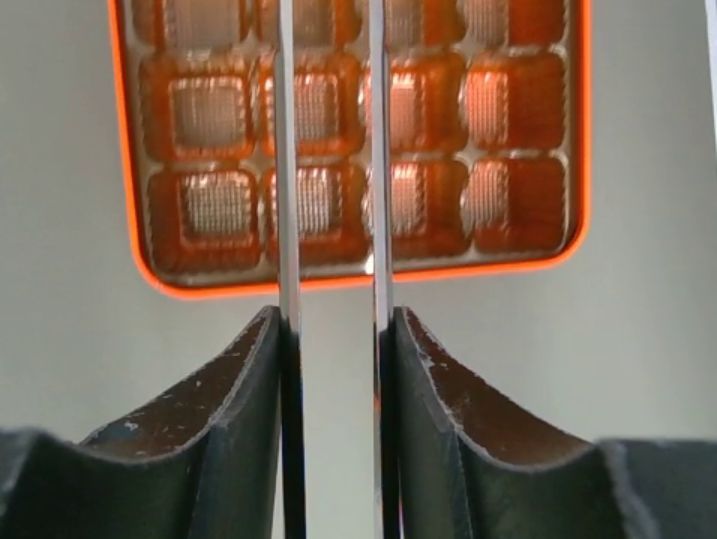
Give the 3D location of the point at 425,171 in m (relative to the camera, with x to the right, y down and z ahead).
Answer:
(0.029, -0.043, 0.258)

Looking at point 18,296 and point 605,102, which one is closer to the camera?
point 18,296

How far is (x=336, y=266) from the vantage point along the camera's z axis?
0.767 feet

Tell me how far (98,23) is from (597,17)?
0.24 meters

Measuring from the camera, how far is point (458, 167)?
0.801ft

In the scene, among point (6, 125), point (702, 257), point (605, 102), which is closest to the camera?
point (6, 125)

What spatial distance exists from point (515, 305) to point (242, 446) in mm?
251

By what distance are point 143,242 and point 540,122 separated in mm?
170

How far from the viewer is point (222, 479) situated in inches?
2.65

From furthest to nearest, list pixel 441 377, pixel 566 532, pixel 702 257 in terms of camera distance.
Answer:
pixel 702 257
pixel 441 377
pixel 566 532

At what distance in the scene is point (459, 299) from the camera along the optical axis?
0.30 m

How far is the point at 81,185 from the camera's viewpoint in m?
0.26

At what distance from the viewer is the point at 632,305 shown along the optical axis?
323 mm

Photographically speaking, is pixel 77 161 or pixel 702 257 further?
pixel 702 257

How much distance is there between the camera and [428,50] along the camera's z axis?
0.24 meters

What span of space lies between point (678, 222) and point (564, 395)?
11.3 cm

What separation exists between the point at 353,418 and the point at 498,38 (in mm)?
194

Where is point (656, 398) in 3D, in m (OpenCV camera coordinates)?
(0.169, 0.073, 0.337)

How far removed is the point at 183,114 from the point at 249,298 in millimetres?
90

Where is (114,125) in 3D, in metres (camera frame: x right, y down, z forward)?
(-0.109, -0.064, 0.257)

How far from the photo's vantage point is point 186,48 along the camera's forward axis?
0.24 metres

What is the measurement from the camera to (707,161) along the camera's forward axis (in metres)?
0.32

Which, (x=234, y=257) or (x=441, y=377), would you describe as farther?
(x=234, y=257)
